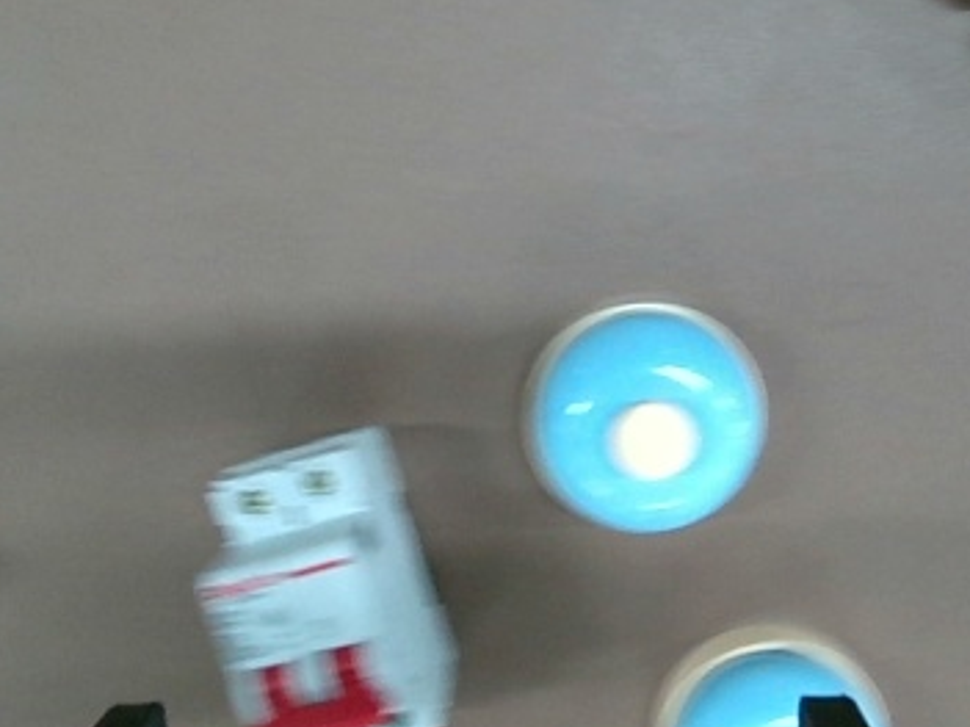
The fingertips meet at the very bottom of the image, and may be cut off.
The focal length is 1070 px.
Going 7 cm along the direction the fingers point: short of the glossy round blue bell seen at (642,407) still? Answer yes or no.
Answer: Yes
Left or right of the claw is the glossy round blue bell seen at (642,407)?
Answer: Going by the photo, right.
